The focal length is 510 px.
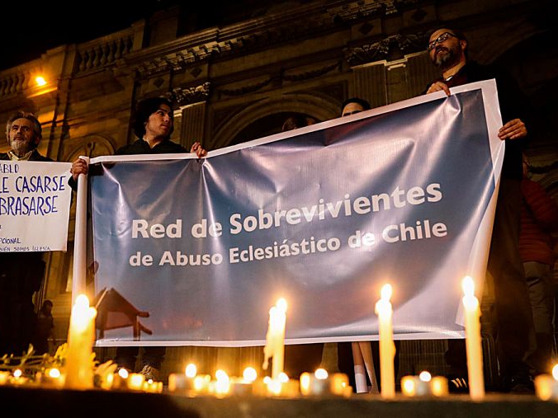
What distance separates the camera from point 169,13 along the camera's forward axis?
504 inches

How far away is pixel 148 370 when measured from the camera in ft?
11.0

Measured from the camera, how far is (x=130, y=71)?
41.3 ft

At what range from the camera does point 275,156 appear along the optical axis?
336cm

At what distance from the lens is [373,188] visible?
2973 mm

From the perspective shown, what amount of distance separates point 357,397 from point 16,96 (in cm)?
1567

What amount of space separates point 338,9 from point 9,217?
330 inches

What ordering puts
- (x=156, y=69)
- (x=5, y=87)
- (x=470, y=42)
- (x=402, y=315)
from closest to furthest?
(x=402, y=315) → (x=470, y=42) → (x=156, y=69) → (x=5, y=87)

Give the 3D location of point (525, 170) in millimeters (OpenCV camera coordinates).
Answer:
(2015, -317, 4189)

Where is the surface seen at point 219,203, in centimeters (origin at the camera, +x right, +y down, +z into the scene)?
(-39, -4, 338)

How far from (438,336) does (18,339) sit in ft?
10.1

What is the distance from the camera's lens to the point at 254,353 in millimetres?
9587

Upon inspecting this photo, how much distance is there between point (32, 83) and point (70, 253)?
223 inches

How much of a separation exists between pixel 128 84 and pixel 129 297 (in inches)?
415

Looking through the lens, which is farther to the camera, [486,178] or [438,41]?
[438,41]

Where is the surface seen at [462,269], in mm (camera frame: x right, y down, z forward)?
(930, 306, 2589)

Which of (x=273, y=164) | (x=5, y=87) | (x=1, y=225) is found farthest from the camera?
(x=5, y=87)

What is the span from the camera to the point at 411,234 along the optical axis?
2775 mm

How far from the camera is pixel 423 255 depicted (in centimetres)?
271

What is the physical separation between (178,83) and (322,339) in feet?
34.0

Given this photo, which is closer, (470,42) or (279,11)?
(470,42)

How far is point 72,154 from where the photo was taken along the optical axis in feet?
42.9
